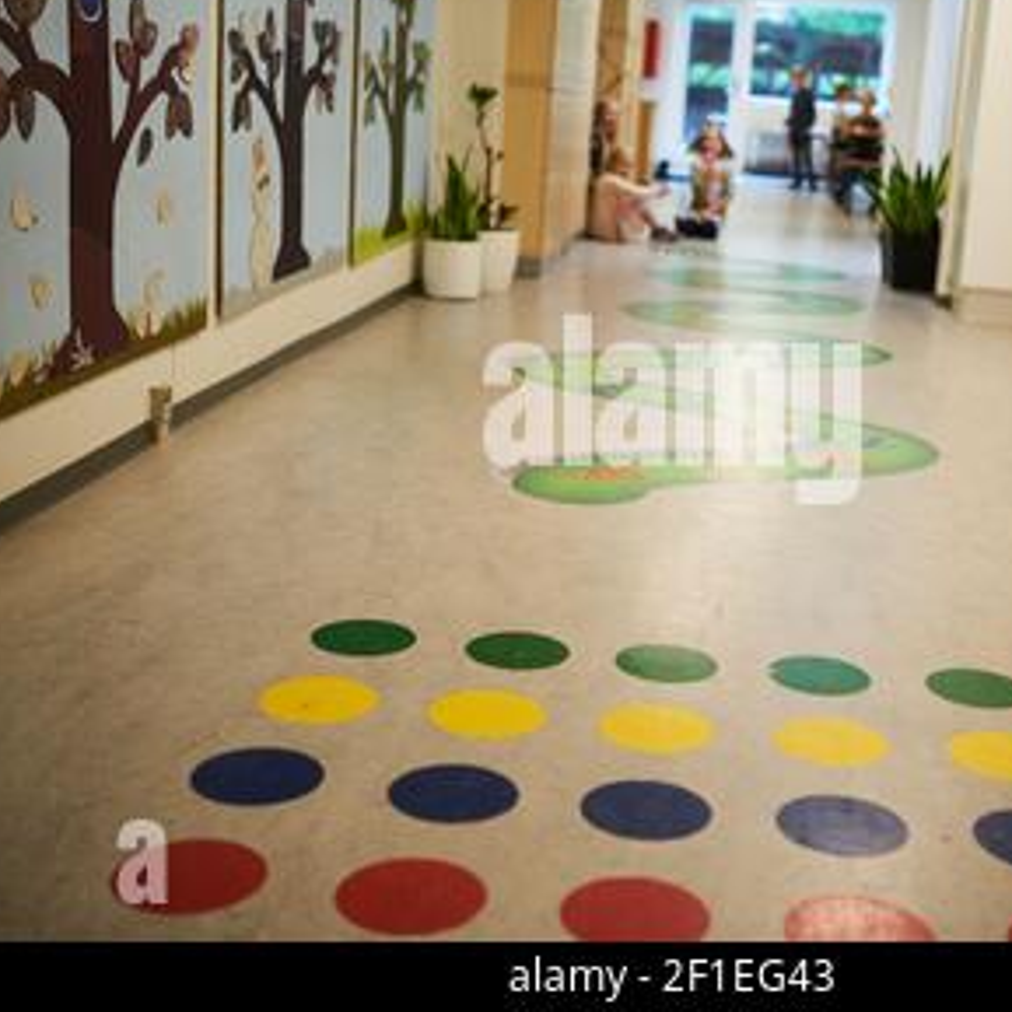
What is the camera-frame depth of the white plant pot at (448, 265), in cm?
687.1
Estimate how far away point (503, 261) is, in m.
7.22
